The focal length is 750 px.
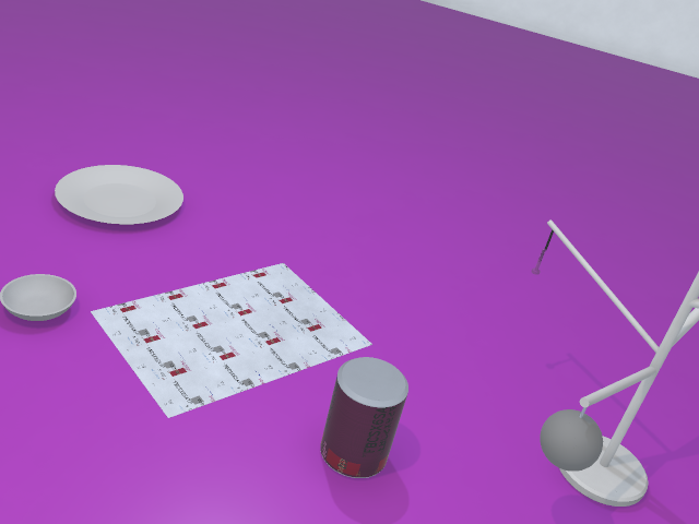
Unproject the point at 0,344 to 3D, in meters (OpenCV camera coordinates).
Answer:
(-0.402, 0.095, 0.858)

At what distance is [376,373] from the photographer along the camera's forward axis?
771 mm

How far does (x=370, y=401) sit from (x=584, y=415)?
20.1cm

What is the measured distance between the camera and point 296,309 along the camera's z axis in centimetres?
102.7

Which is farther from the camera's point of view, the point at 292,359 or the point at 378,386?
the point at 292,359

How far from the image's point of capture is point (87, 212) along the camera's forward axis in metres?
1.114

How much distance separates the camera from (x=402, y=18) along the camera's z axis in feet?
8.403

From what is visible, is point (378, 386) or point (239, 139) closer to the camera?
point (378, 386)

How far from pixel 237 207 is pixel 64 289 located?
1.191 feet

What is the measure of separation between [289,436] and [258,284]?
0.953ft

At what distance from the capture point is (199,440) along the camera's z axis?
79.5 cm

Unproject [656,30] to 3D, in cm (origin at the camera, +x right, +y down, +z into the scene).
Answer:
(104.8, -79.1, 259.6)

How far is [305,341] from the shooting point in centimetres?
97.2

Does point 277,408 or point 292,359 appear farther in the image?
point 292,359

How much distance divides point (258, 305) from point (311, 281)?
0.350 ft

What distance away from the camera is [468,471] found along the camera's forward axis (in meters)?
0.834

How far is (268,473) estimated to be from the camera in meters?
0.776
